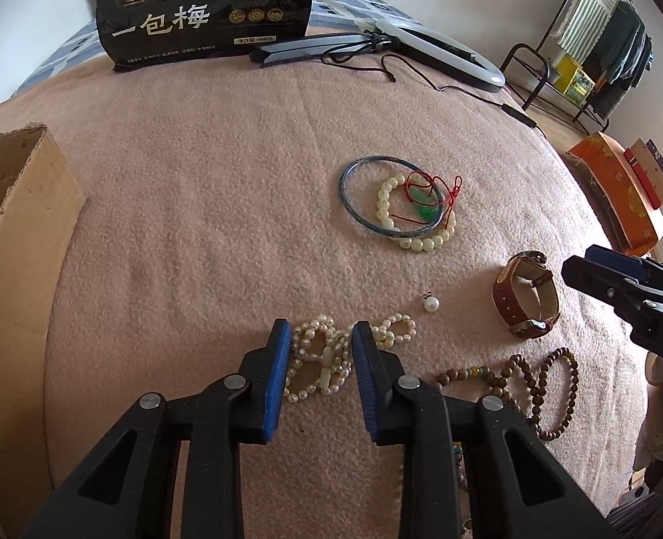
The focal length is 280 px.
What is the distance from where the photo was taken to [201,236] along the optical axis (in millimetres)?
140

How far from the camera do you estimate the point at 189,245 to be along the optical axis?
13.6 cm

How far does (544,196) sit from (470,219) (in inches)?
5.68

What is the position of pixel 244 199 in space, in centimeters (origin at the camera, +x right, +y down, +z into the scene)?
(-5.0, -4.0, 15.5)

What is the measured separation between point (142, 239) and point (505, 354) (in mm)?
226

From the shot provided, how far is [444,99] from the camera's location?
0.271m

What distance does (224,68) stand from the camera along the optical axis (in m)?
0.216

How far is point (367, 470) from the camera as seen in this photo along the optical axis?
0.354 ft

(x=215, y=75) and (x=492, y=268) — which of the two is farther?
(x=215, y=75)

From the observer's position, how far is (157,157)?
0.156m

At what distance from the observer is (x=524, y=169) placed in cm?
24.9

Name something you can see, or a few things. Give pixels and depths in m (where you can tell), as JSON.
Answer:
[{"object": "orange box", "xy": [615, 188]}, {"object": "pearl necklace", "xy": [318, 364]}, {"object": "loose pearl", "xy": [430, 304], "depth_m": 0.147}, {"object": "cardboard box", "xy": [2, 261]}, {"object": "red-corded green pendant", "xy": [427, 212], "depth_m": 0.179}]

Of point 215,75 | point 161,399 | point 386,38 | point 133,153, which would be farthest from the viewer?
point 386,38

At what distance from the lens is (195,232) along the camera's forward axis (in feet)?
0.458

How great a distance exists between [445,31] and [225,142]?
185.1 centimetres

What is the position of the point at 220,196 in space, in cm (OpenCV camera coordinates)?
(-6.5, -4.3, 15.3)

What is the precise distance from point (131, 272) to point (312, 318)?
3.94 inches
